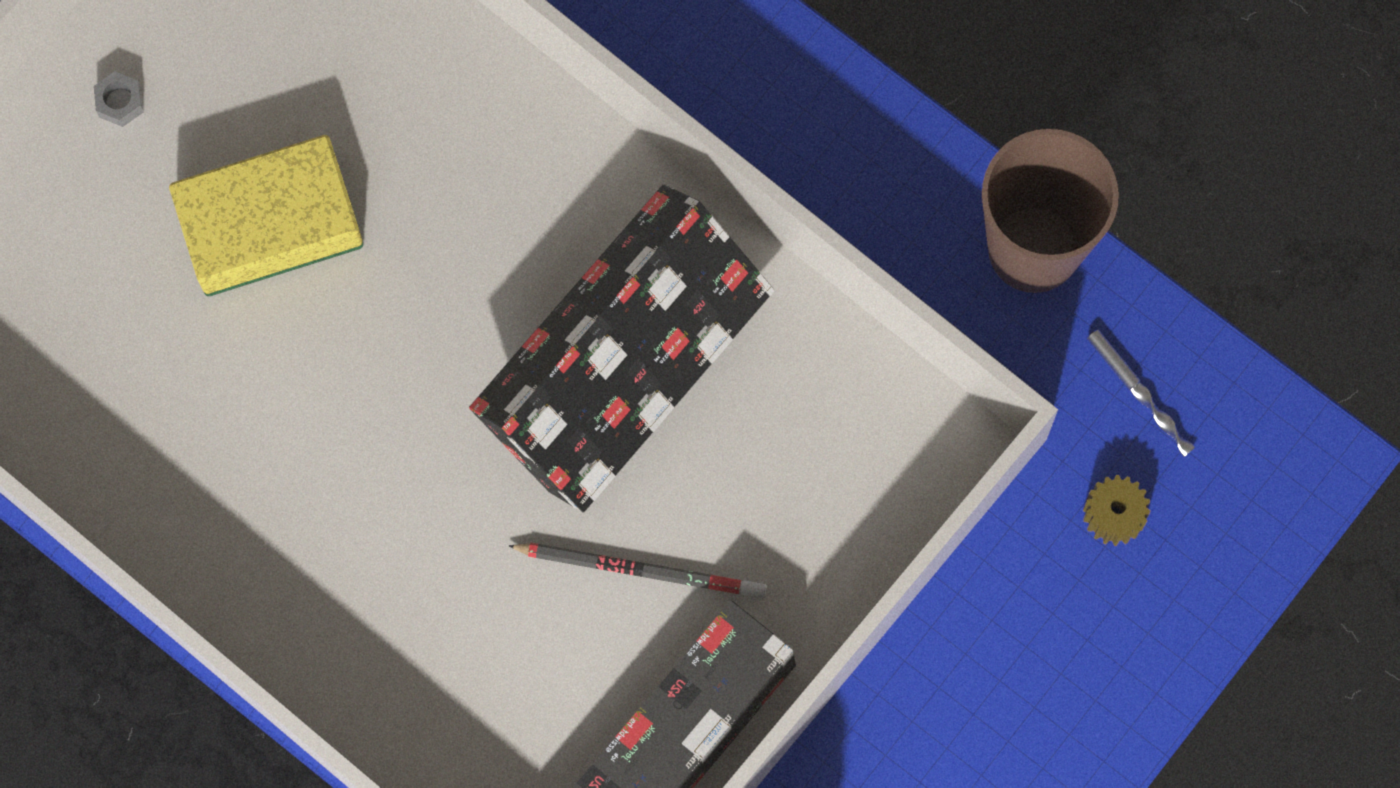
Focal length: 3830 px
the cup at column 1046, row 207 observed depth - 2.18 meters.
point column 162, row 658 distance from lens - 3.02 meters.
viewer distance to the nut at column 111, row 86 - 2.20 meters.
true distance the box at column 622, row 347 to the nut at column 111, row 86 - 0.34 meters.
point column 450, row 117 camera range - 2.20 meters.
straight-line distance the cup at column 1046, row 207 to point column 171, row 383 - 0.51 meters.
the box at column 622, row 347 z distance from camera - 2.10 meters.
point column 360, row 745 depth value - 2.12 meters.
